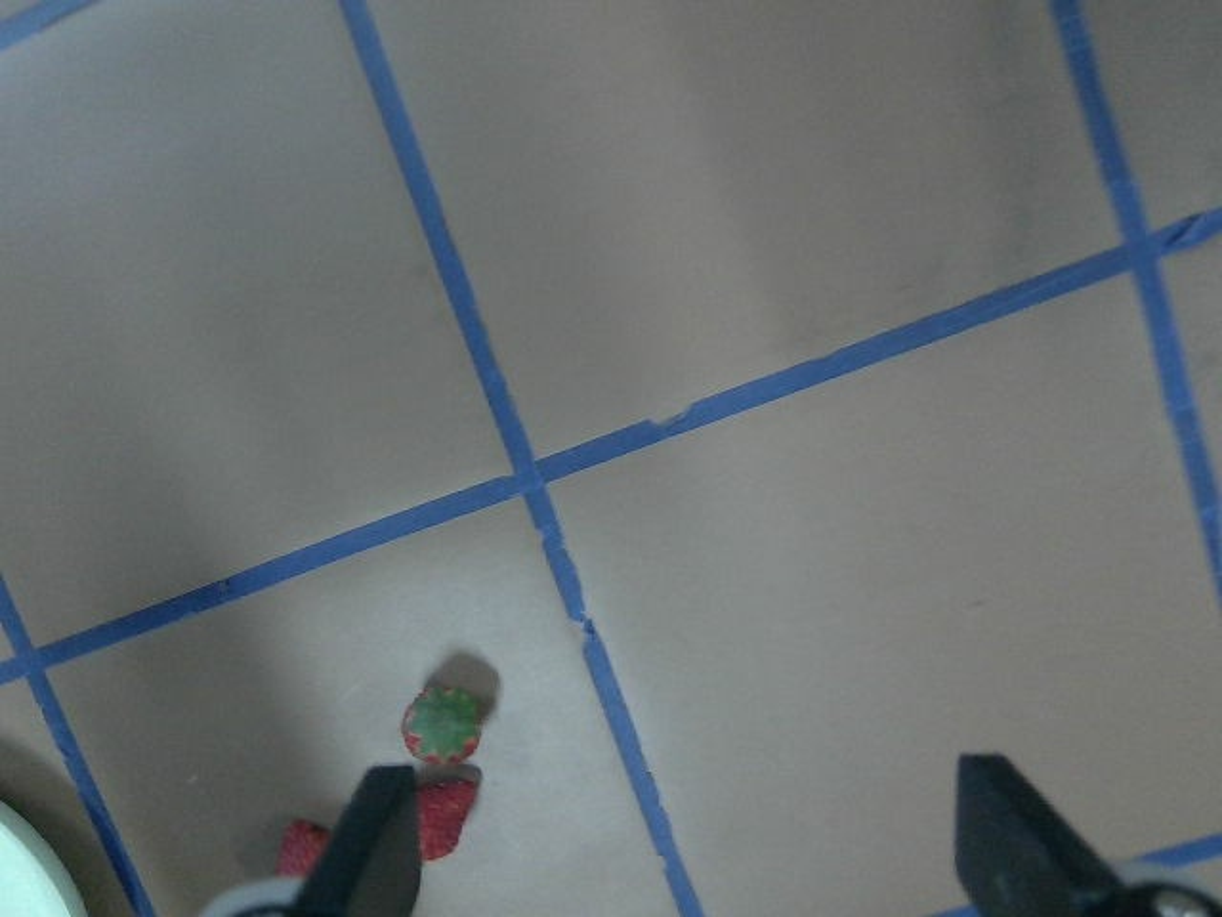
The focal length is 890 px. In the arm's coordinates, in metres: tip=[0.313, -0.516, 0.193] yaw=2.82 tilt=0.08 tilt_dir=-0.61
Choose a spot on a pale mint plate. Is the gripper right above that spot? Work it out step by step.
Pale mint plate: pixel (35, 883)
Where the gripper would land: (689, 565)
Offset right in the picture: about -0.290 m
Offset up in the picture: about -0.140 m
Picture right, in the arm's axes = (cos(yaw), sin(yaw)) = (cos(2.82), sin(2.82)) = (-0.949, 0.316)
Picture up, in the arm's axes = (-sin(yaw), cos(yaw)) = (-0.316, -0.949)
Move = offset right * picture right + offset up * picture up = -0.290 * (-0.949, 0.316) + (-0.140) * (-0.316, -0.949) = (0.319, 0.041) m
New position = tip + move = (0.313, -0.516) + (0.319, 0.041) = (0.632, -0.475) m
Length of the move = sqrt(0.319^2 + 0.041^2) = 0.322 m
Lined up (within 0.02 m)? 0.322 >= 0.02, so no
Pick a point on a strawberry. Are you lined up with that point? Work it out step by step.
Strawberry: pixel (443, 803)
Where the gripper would land: (689, 565)
Offset right in the picture: about -0.100 m
Offset up in the picture: about -0.095 m
Picture right, in the arm's axes = (cos(yaw), sin(yaw)) = (cos(2.82), sin(2.82)) = (-0.949, 0.316)
Picture up, in the arm's axes = (-sin(yaw), cos(yaw)) = (-0.316, -0.949)
Move = offset right * picture right + offset up * picture up = -0.100 * (-0.949, 0.316) + (-0.095) * (-0.316, -0.949) = (0.125, 0.059) m
New position = tip + move = (0.313, -0.516) + (0.125, 0.059) = (0.438, -0.457) m
Length of the move = sqrt(0.125^2 + 0.059^2) = 0.138 m
Lined up (within 0.02 m)? 0.138 >= 0.02, so no
